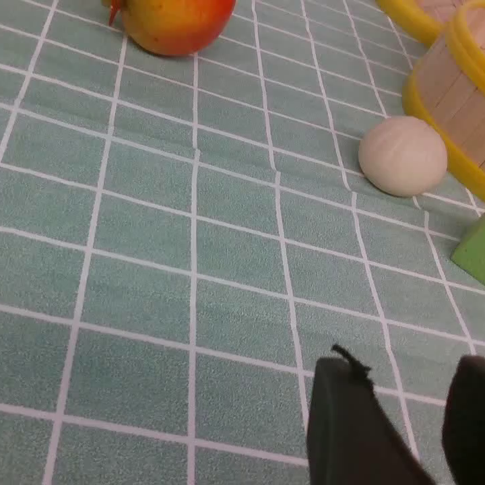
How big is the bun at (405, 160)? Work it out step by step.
True size ≈ 4.7 cm
Opposite edges: (381, 122), (424, 191)
Size in pixels = √((424 − 381)² + (191 − 122)²) = 81 px
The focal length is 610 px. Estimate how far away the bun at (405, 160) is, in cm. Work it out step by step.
Depth = focal length × true size / size in pixels = 610 × 4.7 / 81 = 35.4 cm
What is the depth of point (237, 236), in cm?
29.1
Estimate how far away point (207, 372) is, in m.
0.233
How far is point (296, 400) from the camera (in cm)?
23.9
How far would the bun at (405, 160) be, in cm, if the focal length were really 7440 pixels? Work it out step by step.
Depth = focal length × true size / size in pixels = 7440 × 4.7 / 81 = 431.7 cm
